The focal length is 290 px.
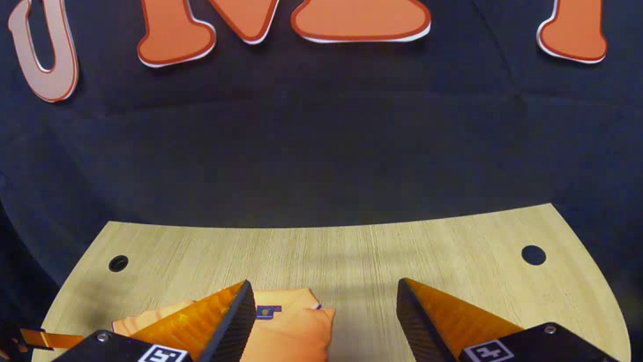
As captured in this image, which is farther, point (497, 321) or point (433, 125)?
point (433, 125)

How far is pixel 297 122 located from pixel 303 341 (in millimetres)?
353

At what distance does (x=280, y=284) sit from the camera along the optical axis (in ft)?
1.475

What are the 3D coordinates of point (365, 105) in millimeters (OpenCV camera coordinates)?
(58, -112, 355)

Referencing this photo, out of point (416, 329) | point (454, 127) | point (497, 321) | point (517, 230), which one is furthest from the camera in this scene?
point (517, 230)

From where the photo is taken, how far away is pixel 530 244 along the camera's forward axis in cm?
43.5

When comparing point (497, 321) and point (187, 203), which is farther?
point (187, 203)

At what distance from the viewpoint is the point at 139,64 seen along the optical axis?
31.1 cm

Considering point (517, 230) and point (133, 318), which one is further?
point (517, 230)

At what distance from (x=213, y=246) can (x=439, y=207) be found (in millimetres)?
454

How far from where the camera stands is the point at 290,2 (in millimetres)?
253

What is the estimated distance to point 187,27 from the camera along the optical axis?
273 mm

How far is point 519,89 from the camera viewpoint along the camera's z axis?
12.17 inches

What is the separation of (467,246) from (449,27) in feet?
1.377

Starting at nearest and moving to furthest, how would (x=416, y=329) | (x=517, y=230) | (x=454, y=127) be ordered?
(x=416, y=329)
(x=454, y=127)
(x=517, y=230)

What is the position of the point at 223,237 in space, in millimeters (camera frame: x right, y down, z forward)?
(-203, 136, 553)

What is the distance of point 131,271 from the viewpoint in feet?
1.570

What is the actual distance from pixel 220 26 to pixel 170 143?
23.7cm

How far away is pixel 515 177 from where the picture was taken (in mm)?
437

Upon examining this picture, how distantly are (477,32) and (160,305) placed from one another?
0.685 meters

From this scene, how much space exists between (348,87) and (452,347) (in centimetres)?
32.9

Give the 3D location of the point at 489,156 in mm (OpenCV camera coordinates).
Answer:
(277, -42, 405)

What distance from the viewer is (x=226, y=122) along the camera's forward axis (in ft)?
1.260
